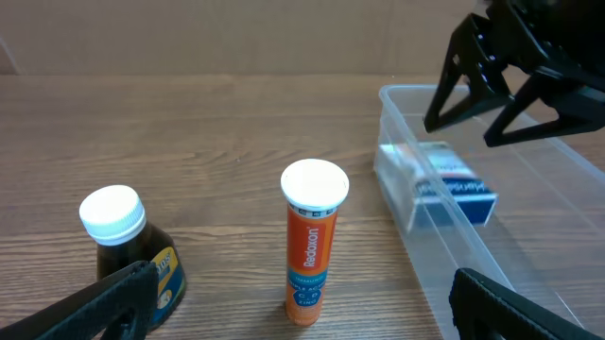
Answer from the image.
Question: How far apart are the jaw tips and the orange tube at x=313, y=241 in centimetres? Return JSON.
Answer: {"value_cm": 6.0}

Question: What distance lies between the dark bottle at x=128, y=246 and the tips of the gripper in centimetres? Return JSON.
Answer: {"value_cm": 12.9}

